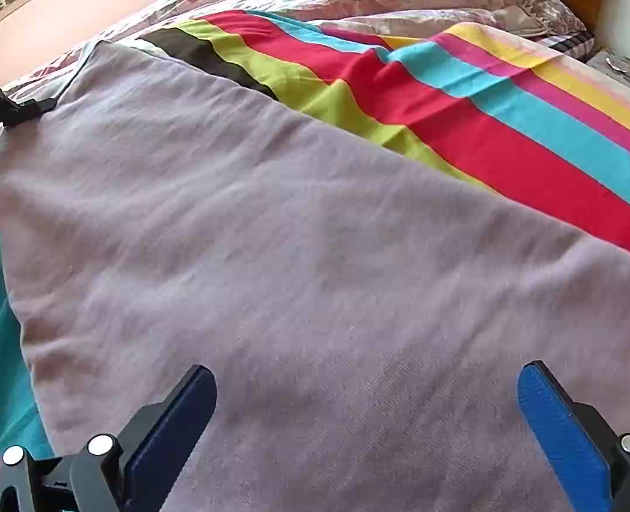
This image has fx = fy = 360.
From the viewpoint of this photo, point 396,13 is 71.9cm away.
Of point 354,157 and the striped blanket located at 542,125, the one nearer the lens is point 354,157.
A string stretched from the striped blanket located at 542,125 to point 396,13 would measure 71.0cm.
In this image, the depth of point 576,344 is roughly 11.3cm.
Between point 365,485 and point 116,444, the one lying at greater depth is point 365,485.
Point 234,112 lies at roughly 21.1cm from the camera.
